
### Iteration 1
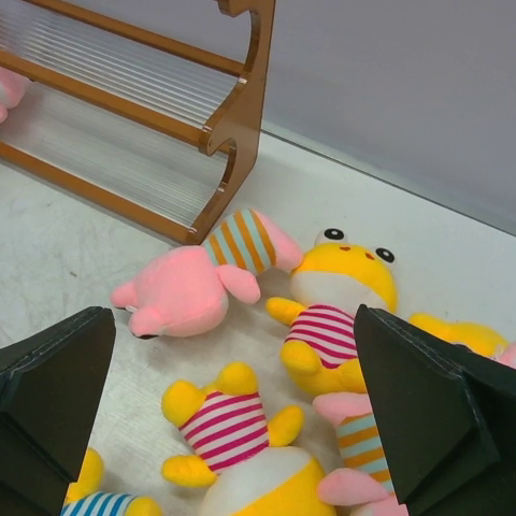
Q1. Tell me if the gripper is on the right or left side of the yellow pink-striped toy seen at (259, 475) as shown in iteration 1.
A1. Left

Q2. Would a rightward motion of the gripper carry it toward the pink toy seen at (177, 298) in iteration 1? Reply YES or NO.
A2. NO


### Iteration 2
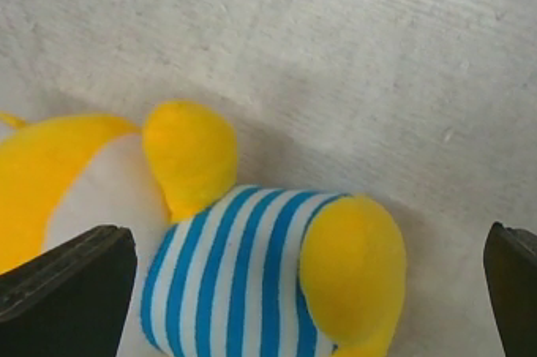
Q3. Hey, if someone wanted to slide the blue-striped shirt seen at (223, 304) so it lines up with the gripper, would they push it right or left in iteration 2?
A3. Right

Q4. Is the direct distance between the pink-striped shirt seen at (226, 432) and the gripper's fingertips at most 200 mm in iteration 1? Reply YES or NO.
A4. NO

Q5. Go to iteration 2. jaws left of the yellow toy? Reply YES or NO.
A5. NO

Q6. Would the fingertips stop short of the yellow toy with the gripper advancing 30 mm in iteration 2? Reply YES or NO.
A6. NO

